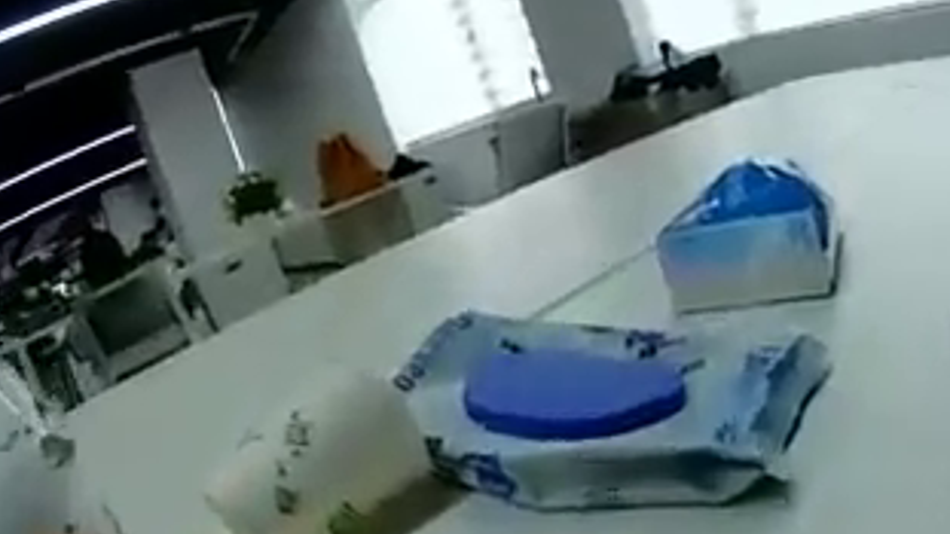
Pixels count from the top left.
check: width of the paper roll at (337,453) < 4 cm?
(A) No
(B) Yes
A
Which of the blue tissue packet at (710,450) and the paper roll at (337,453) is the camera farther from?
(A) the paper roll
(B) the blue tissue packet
A
